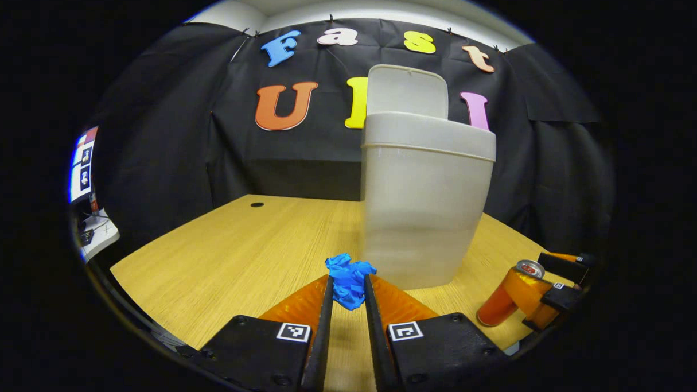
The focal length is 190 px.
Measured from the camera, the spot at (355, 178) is 71.7 centimetres away.
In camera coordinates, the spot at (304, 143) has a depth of 72.0 centimetres.
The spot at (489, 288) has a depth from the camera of 21.9 centimetres.
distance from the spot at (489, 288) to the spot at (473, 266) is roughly 8.0 centimetres
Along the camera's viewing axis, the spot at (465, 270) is 28.7 centimetres out.
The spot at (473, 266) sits 29.6 centimetres from the camera.
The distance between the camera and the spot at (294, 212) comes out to 57.3 centimetres.
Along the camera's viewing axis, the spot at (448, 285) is 25.0 centimetres out.
